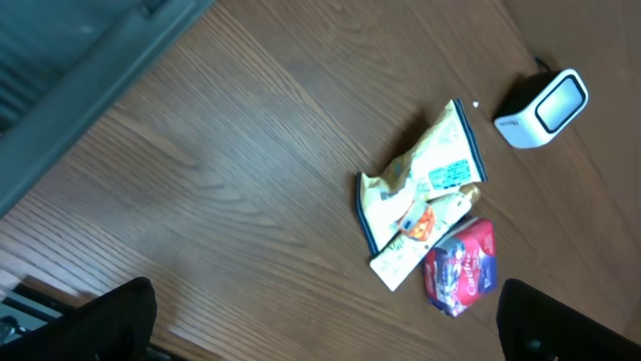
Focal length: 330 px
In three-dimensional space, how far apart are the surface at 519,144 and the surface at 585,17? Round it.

22 centimetres

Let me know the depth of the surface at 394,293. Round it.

54 centimetres

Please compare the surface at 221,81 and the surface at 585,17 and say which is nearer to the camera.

the surface at 221,81

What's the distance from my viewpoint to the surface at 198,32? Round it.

37 centimetres

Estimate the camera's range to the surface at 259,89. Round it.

41 centimetres

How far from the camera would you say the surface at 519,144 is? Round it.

60 centimetres

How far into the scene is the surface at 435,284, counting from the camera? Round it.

53 centimetres

